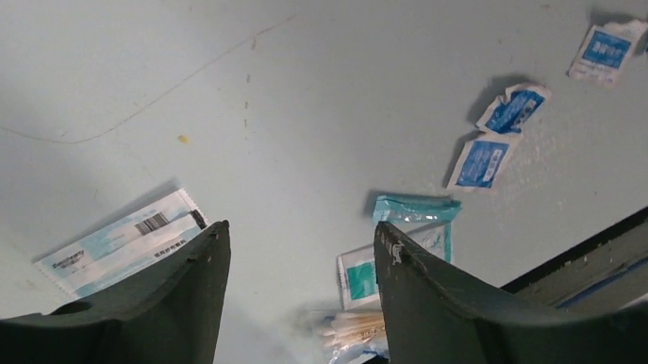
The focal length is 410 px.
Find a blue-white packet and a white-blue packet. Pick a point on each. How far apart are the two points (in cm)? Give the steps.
Blue-white packet: at (503, 119), depth ≈ 29.0 cm
White-blue packet: at (483, 159), depth ≈ 30.6 cm
Gap in the image plane ≈ 2.9 cm
Depth gap = 30.6 − 29.0 = 1.6 cm
Total distance = √(gap in the image plane² + depth gap²) = √(2.9² + 1.6²) = 3.3 cm
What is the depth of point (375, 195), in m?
0.297
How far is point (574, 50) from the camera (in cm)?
28.6
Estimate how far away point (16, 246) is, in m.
0.242
